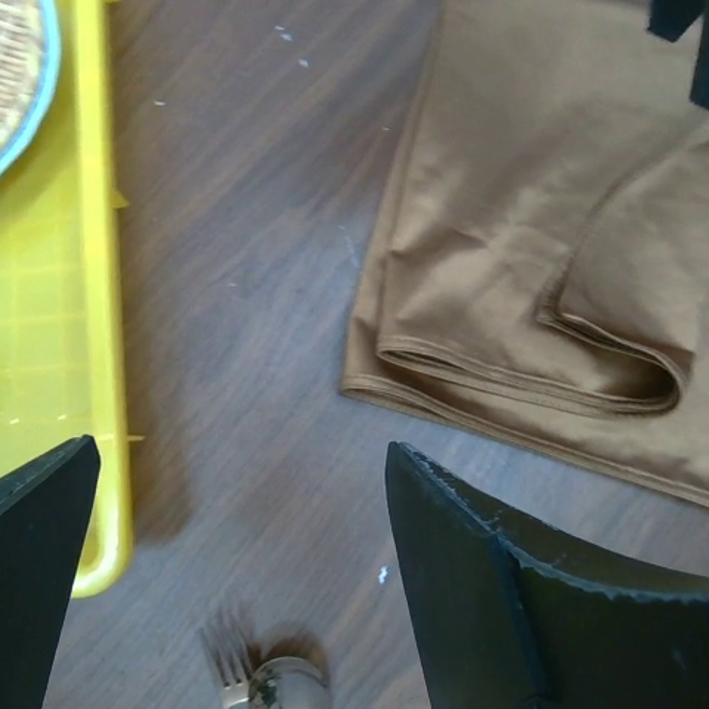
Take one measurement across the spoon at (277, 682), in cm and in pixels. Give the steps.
Actual size ≈ 3.5 cm
Edges: (250, 682), (325, 682)
Size in pixels = 325 - 250 = 75 px
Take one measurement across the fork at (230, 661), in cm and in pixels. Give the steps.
Actual size ≈ 2.0 cm
Edges: (210, 667), (248, 657)
Size in pixels = sqrt((248 - 210)^2 + (667 - 657)^2) = 39 px
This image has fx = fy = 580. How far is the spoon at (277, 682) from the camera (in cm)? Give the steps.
Depth = focal length * actual size / size in pixels = 580 * 3.5 / 75 = 27.1 cm
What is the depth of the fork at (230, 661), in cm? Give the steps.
Depth = focal length * actual size / size in pixels = 580 * 2.0 / 39 = 29.7 cm
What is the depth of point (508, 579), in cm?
7.5
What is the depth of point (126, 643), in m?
0.288
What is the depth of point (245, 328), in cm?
30.7
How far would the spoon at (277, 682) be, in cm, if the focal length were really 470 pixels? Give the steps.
Depth = focal length * actual size / size in pixels = 470 * 3.5 / 75 = 21.9 cm
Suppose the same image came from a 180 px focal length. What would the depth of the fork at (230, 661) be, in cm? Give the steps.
Depth = focal length * actual size / size in pixels = 180 * 2.0 / 39 = 9.2 cm
